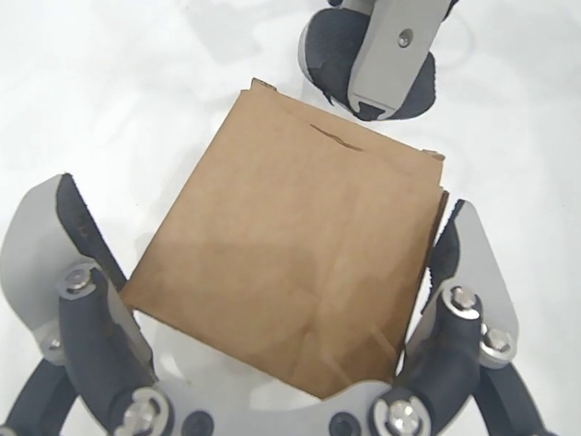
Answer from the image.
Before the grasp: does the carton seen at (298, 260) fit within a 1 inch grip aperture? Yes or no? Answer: no
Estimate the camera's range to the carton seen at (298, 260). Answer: 10.3 centimeters
